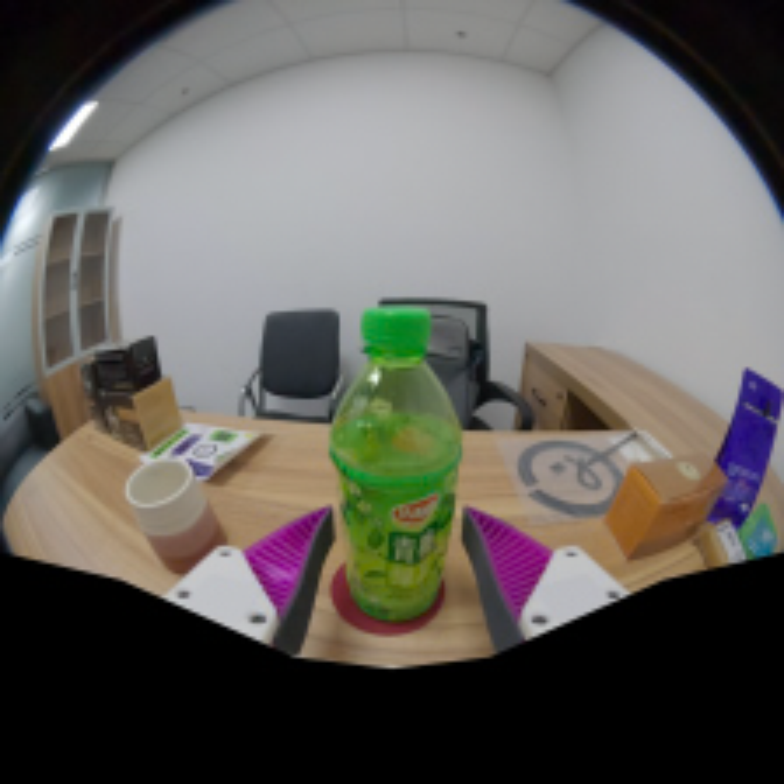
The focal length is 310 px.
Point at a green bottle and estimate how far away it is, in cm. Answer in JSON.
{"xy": [397, 474], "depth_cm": 11.9}
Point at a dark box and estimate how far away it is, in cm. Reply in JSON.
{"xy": [134, 386], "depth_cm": 32.4}
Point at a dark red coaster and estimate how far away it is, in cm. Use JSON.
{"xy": [348, 603], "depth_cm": 18.4}
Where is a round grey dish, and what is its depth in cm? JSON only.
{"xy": [572, 463], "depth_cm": 35.0}
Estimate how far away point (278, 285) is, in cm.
142.9
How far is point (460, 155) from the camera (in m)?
1.154
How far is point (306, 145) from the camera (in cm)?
116.3
